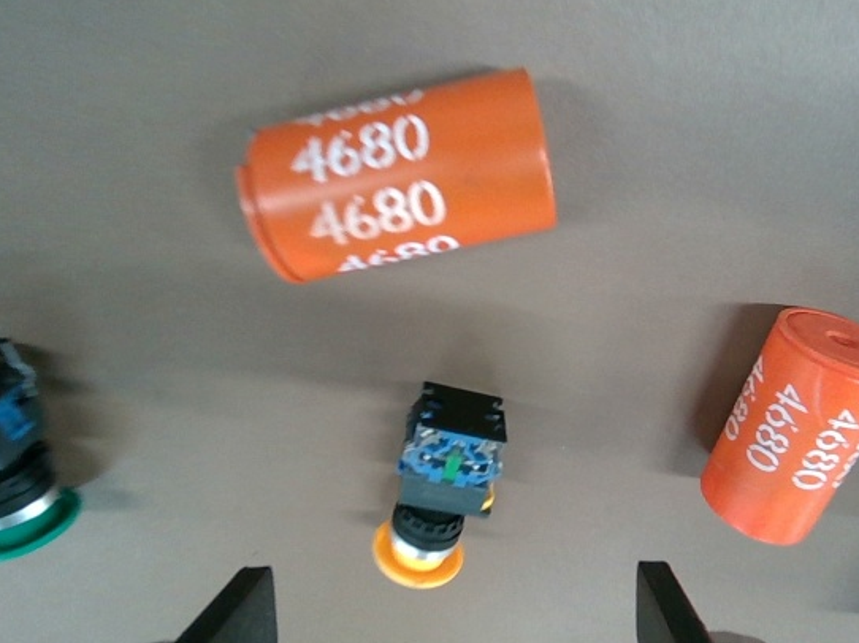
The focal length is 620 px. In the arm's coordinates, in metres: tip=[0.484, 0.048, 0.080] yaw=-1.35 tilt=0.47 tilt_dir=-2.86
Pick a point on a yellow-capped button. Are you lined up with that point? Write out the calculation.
Yellow-capped button: at (441, 479)
Spot straight below the gripper: (461, 417)
Offset right in the picture ~ -0.009 m
Offset up in the picture ~ -0.022 m
Picture right, in the arm's axes = (cos(yaw), sin(yaw)) = (cos(-1.35), sin(-1.35)) = (0.219, -0.976)
Picture up, in the arm's axes = (-sin(yaw), cos(yaw)) = (0.976, 0.219)
Move = offset right * picture right + offset up * picture up = -0.009 * (0.219, -0.976) + (-0.022) * (0.976, 0.219) = (-0.023, 0.004) m
Target = tip + move = (0.484, 0.048) + (-0.023, 0.004) = (0.461, 0.052) m
Length of the move = sqrt((-0.023)**2 + 0.004**2) = 0.023 m
Lined up (within 0.02 m)? 0.023 >= 0.02, so no
